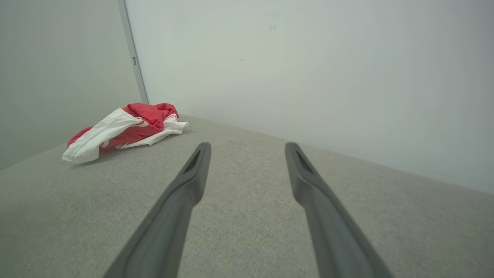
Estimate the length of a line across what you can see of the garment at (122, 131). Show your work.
True size ≈ 8.4 cm
Opposite edges: (117, 109), (127, 148)
Size in the image = √((127 − 117)² + (148 − 109)²) = 40 px
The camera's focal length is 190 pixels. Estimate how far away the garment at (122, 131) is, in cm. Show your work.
Depth = focal length × true size ÷ size in the image = 190 × 8.4 ÷ 40 = 39.9 cm
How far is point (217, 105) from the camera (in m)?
0.765
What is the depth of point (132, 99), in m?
0.975
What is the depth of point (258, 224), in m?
0.234
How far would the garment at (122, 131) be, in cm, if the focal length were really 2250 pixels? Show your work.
Depth = focal length × true size ÷ size in the image = 2250 × 8.4 ÷ 40 = 472.5 cm
